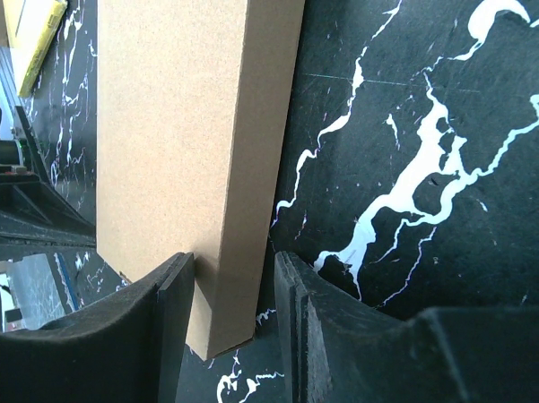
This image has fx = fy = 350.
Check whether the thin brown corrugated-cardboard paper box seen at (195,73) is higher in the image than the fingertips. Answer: Yes
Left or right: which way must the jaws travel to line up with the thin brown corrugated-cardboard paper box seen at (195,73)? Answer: Left
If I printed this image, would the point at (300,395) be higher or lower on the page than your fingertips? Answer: Lower
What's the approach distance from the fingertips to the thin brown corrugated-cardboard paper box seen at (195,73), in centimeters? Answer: About 4.9 cm
